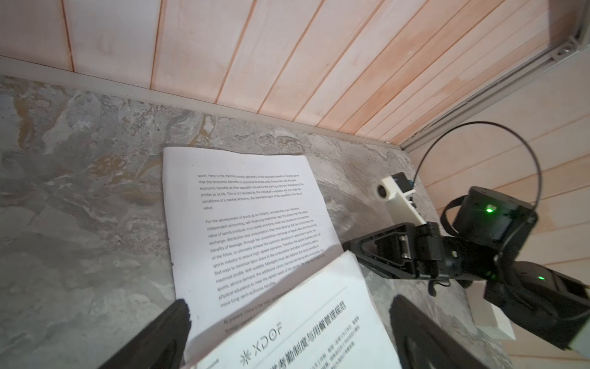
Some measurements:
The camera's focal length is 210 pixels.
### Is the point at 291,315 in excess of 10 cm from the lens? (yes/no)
yes

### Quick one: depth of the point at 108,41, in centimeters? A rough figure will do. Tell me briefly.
19 cm or so.

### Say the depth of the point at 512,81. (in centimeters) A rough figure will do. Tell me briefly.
About 50 cm from the camera.

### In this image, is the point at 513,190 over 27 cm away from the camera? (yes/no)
yes

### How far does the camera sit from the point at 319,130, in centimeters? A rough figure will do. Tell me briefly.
41 cm.

